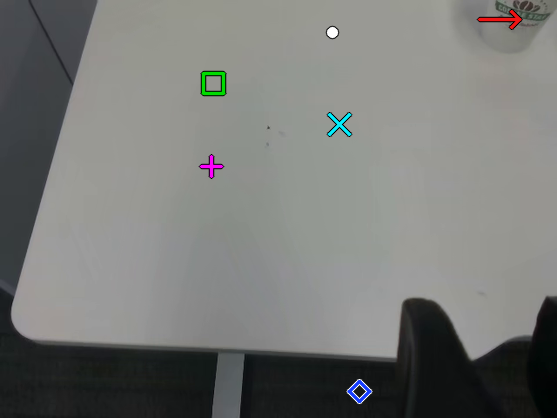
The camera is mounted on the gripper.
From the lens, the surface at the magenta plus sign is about 0.55 meters away.
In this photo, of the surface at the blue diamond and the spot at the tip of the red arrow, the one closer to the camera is the spot at the tip of the red arrow.
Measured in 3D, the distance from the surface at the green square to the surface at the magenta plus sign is 0.11 meters.
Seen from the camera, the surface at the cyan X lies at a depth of 0.57 meters.
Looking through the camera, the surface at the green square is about 0.59 meters away.
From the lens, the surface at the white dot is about 0.63 meters away.
